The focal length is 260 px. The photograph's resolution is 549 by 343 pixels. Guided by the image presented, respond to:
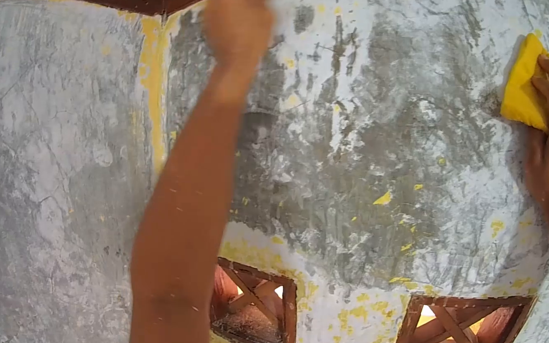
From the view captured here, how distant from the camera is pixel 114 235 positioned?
329 millimetres

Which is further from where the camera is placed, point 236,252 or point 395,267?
point 236,252

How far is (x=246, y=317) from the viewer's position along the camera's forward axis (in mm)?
466

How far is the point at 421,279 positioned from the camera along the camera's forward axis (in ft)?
0.81

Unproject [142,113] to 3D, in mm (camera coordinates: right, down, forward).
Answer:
(-215, -91, 365)

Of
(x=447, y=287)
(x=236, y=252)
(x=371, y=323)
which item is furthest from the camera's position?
(x=236, y=252)

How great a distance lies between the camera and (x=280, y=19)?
271 mm

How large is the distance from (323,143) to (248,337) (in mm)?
390

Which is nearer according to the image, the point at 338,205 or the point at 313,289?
the point at 338,205

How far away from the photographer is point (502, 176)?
0.19 meters

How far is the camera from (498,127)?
0.18m

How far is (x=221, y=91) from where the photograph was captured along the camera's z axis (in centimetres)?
23.7

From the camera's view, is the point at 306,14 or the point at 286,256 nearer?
the point at 306,14

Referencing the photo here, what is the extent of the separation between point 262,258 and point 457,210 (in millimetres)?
260

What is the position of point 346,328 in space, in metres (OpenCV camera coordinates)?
(0.098, 0.224, 0.303)

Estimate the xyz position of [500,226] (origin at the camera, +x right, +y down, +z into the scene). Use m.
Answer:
(0.248, 0.063, 0.193)

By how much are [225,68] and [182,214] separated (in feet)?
0.48

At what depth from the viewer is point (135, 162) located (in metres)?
0.36

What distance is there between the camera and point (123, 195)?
34.5 centimetres

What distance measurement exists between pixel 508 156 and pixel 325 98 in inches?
8.54

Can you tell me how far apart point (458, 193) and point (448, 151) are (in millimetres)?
46

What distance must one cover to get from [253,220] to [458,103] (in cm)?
28.7

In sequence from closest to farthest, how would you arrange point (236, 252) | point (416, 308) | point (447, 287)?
point (447, 287), point (416, 308), point (236, 252)
